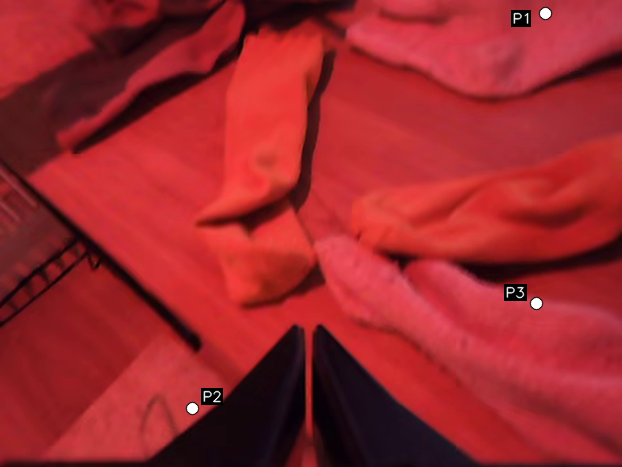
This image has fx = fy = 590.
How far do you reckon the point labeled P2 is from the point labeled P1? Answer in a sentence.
The distance is about 962 millimeters.
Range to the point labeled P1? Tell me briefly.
Depth: 375 millimeters.
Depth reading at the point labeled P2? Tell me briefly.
About 1126 millimeters from the camera.
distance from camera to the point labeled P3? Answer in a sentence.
It's roughly 225 millimeters from the lens.
